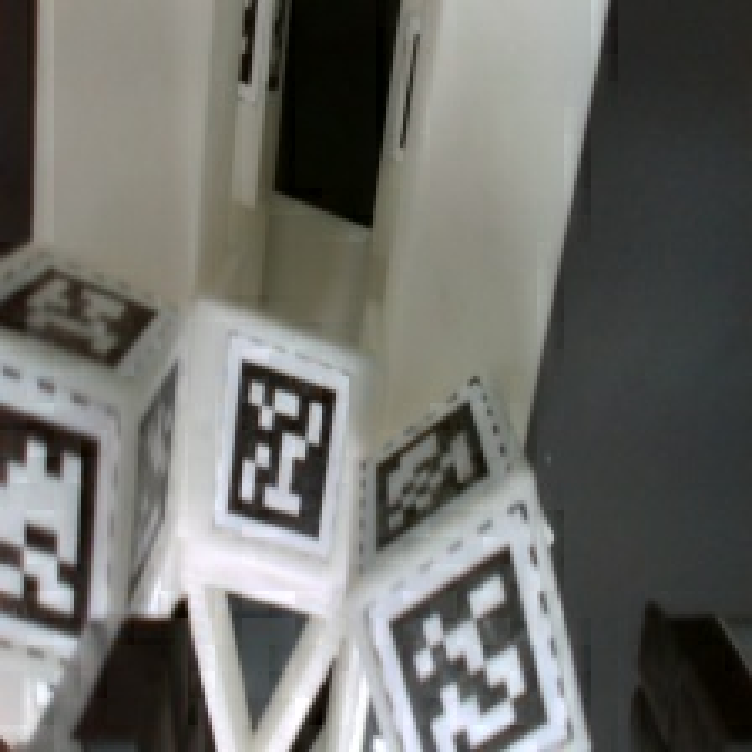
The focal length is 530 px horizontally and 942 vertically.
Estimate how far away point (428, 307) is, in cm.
10.6
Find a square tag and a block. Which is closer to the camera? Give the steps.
Square tag: pixel (287, 414), depth: about 10.9 cm
Block: pixel (464, 642), depth: about 8.3 cm
Compare the depths: 8.3 < 10.9
Closer: block
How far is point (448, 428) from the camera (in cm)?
9.8
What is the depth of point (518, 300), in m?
0.107
